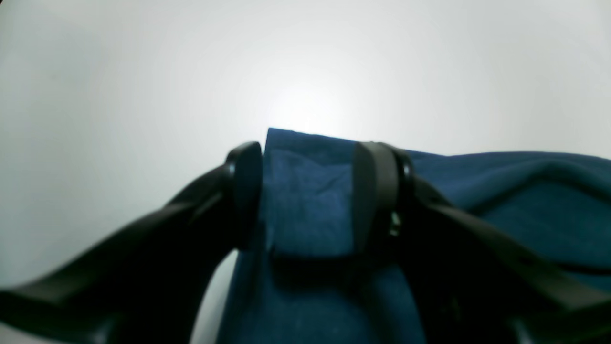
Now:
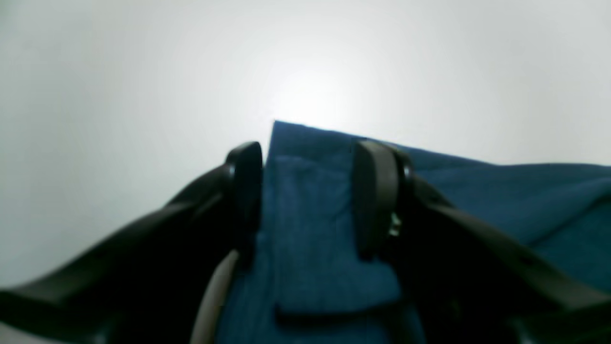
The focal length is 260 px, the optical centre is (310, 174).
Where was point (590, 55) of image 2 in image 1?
[529, 65]
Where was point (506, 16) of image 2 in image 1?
[458, 37]
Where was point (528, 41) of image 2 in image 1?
[476, 57]
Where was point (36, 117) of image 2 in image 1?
[75, 136]
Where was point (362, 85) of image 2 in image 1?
[341, 98]
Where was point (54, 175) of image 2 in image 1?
[91, 182]
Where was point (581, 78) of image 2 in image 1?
[521, 84]
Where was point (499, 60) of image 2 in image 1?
[453, 73]
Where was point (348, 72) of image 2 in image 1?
[330, 88]
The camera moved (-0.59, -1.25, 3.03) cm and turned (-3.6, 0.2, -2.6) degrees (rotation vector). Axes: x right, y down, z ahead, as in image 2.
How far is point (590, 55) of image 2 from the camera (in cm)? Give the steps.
Same point in image 1: (529, 65)
Lens distortion: too large to triangulate
Depth ≈ 15.4 cm
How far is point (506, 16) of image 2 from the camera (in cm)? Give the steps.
Same point in image 1: (458, 37)
Lens distortion: small
With the camera's turn undone = (458, 37) rotated by (3.6, -0.2, 2.6) degrees = (469, 23)
Disparity in x = 469 - 506 = -37 px
Pixels from centre = 469 - 310 = 159 px
Depth = (focal length * move right - pixels from centre * move ahead) / disparity = (260 * (-0.59) - 159 * 3.03) / (-37) = (-153.4 - 481.77) / (-37) = -635.17 / (-37) = 17.2 cm
